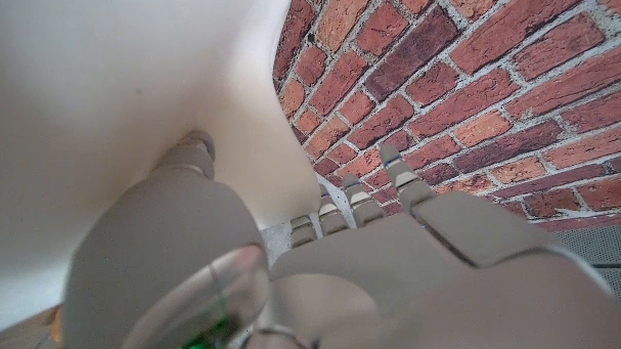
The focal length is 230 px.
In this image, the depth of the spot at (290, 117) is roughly 26.1 in.
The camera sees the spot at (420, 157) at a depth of 22.9 in.
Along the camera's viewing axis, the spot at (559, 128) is 16.1 in out.
